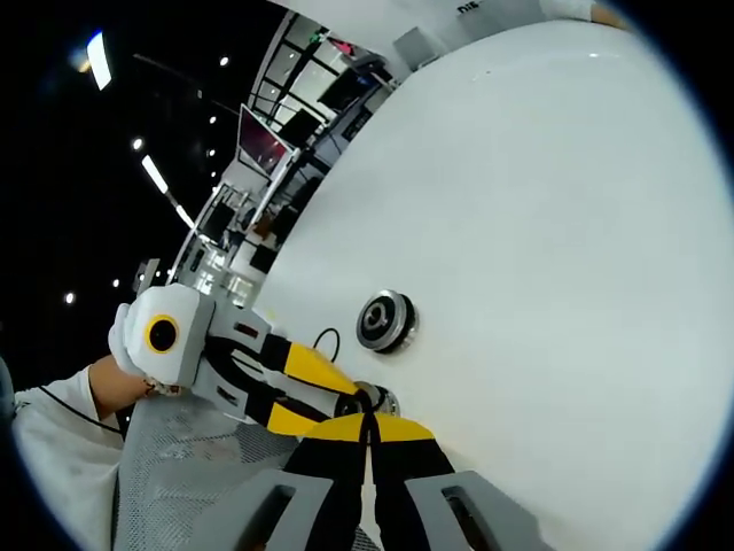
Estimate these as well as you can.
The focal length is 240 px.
**Question:** From the camera, how far is the point at (x=205, y=396)? Answer in inches. Just the number.
**Answer:** 5.7

**Question:** How far from the point at (x=406, y=397) is the point at (x=205, y=396)? Answer in inches. Just the number.
**Answer:** 5.9

**Question:** Which is further into the scene, the point at (x=290, y=385) or the point at (x=291, y=367)?
**Answer:** point at (x=290, y=385)

